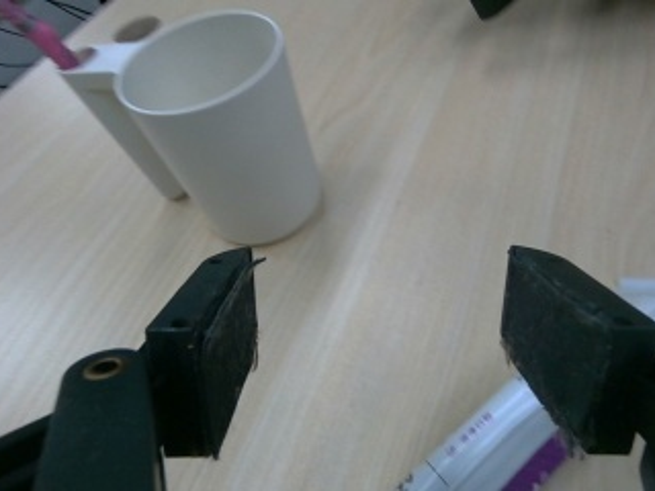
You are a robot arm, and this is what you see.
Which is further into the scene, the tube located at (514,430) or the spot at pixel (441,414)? the spot at pixel (441,414)
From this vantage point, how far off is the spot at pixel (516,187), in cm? 23.7 centimetres
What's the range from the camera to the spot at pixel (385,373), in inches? 7.6 inches
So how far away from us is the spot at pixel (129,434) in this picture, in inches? 2.2 inches
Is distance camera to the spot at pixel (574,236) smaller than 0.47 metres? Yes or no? yes
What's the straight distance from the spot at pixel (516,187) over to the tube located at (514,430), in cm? 13.9 centimetres
